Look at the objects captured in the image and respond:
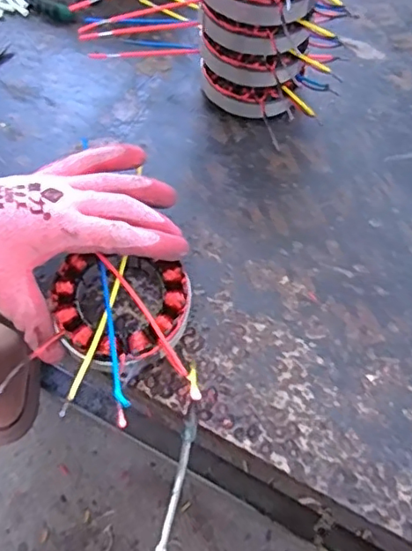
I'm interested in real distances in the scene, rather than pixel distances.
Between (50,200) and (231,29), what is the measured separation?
0.18m

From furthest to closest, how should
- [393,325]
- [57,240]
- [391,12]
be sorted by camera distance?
[391,12]
[393,325]
[57,240]

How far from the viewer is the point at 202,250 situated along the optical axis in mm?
408

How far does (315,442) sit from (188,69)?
31.2 centimetres

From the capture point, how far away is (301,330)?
15.17 inches

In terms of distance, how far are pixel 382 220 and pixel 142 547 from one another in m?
0.63

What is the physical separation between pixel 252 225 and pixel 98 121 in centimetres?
15.6

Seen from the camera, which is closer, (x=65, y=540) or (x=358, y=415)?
(x=358, y=415)

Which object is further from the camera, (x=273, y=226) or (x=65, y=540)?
(x=65, y=540)

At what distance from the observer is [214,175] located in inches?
17.13

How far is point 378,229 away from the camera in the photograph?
420 mm

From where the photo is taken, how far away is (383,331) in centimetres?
38.7

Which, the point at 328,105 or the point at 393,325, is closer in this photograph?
the point at 393,325

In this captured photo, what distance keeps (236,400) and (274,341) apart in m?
0.04

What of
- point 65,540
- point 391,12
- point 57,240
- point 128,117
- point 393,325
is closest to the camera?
point 57,240

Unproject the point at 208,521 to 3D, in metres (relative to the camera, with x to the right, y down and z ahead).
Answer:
(0.003, 0.335, 0.864)

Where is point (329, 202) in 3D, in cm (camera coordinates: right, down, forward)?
(9.5, -5.7, 42.8)

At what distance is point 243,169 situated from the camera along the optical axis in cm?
43.8

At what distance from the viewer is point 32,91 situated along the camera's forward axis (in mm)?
461

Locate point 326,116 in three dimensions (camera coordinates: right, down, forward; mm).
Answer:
(103, -135, 462)

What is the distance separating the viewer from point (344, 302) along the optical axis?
0.40m

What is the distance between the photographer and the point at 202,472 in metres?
0.73

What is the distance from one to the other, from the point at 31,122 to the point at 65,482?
0.60m
